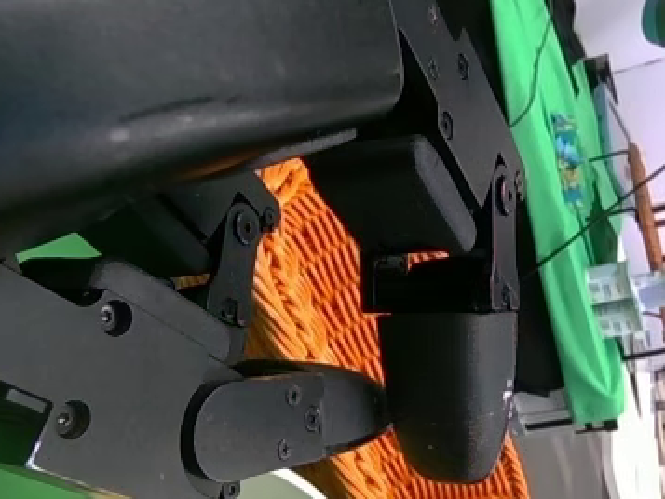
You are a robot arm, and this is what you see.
Distance of the spot at (120, 384) from the lens? (in inches) Round it. Reply in plain English.
The range from the camera to the spot at (120, 384) is 4 in.

Distance, the spot at (140, 468) to the spot at (623, 181)? (in inches) Round it. Reply in plain English.
The distance of the spot at (140, 468) from the spot at (623, 181) is about 54 in.

What's the depth to the spot at (25, 367)? (in inches) Round it. Reply in plain English.
The spot at (25, 367) is at a depth of 3 in.

the spot at (140, 468) further than 3 in from cam
(Y/N)
Y

Give me the depth of the spot at (623, 181). (in inches) Round it. Reply in plain English.
The depth of the spot at (623, 181) is 52 in.

